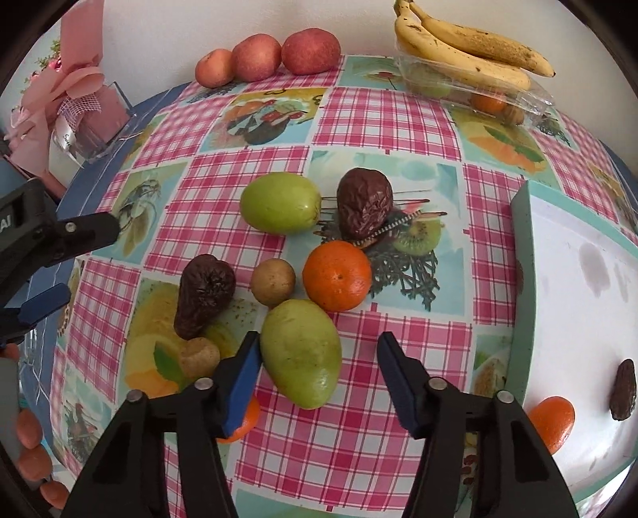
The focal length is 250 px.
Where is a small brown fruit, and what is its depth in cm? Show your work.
Location: (273, 282)
Edges: (252, 293), (294, 270)
Apparent size = √((294 - 252)² + (293 - 270)²) = 48 px
Actual size ≈ 2.6 cm
Depth = focal length · actual size / apparent size = 250 · 2.6 / 48 = 13.5 cm
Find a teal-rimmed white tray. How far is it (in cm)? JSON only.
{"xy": [518, 255], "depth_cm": 11.7}
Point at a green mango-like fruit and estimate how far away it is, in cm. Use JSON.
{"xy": [301, 353], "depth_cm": 9.6}
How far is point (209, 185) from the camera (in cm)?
18.7
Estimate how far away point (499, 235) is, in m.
0.136
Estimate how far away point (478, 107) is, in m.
0.179
